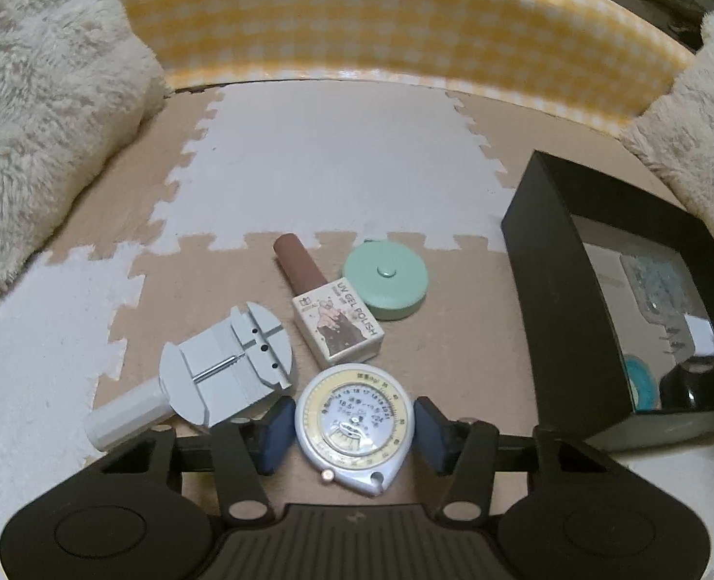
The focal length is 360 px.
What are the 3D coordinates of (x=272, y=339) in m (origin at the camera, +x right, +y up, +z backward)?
(-0.038, -0.022, -0.160)

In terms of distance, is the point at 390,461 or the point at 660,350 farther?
the point at 660,350

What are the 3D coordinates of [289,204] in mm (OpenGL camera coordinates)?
(-48, 62, -251)

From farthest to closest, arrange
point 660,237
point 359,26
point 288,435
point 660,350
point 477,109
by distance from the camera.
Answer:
point 477,109 > point 359,26 > point 660,237 > point 660,350 > point 288,435

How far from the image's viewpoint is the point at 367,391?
0.15 metres

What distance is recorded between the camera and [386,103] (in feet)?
1.22

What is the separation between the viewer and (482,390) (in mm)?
177

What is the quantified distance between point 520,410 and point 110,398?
21.9 centimetres

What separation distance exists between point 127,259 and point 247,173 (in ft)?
0.38

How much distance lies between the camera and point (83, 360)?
0.535ft

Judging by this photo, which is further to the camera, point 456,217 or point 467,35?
point 467,35

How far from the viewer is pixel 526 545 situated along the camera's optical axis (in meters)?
0.04

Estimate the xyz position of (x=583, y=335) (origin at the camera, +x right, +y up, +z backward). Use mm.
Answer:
(103, -19, -141)

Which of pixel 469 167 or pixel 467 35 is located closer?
pixel 469 167

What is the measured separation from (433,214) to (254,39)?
32.2 centimetres

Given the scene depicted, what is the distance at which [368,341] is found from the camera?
0.545 ft

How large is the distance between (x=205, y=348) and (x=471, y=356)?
0.452 ft

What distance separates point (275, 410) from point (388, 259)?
112mm

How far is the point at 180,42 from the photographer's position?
0.33m

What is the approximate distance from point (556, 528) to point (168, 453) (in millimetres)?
90

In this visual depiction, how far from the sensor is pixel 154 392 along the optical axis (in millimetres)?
137

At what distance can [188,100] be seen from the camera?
36.2cm

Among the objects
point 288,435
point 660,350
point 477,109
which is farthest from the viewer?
point 477,109
